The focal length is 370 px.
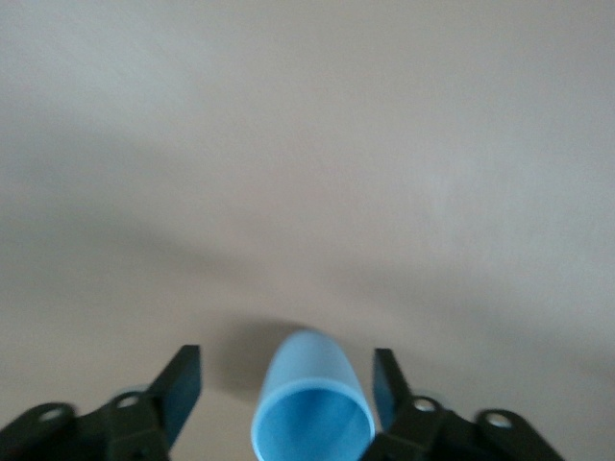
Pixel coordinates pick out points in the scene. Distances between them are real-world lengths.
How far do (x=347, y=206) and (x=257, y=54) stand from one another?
13.5 cm

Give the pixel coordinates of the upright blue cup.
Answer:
(311,408)

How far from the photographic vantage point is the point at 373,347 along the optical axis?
1.046 feet

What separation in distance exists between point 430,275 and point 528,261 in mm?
86

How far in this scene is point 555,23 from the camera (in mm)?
285

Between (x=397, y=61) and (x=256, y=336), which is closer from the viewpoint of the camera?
(x=397, y=61)

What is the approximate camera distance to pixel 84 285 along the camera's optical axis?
30.1 centimetres

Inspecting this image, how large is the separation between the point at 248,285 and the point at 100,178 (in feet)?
0.470

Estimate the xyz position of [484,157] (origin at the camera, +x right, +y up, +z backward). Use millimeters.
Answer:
(140, 62, -298)

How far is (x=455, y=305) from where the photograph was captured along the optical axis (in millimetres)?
316

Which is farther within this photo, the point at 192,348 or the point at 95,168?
the point at 95,168

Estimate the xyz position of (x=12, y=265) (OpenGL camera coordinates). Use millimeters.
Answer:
(-240, -25, -296)

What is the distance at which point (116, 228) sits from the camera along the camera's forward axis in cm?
29.5

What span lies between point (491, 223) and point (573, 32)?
15.8 centimetres

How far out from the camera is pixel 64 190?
0.289 m

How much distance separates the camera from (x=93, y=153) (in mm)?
285

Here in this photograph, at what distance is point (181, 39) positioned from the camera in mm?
276
